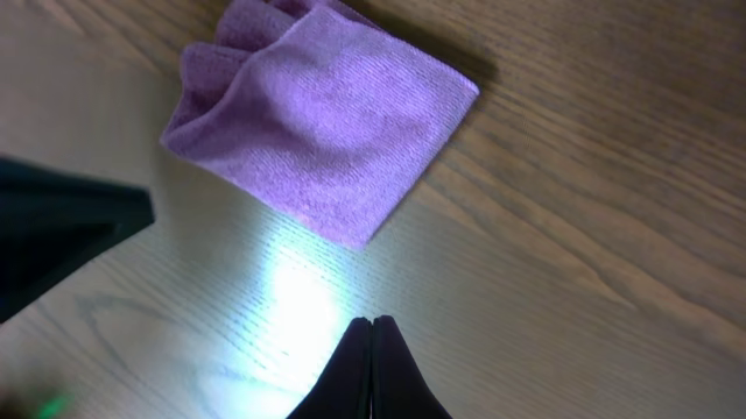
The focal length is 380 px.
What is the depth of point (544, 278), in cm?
24.9
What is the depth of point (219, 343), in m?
0.31
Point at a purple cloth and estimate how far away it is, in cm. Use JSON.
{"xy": [319, 112], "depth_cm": 22.3}
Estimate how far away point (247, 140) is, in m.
0.22
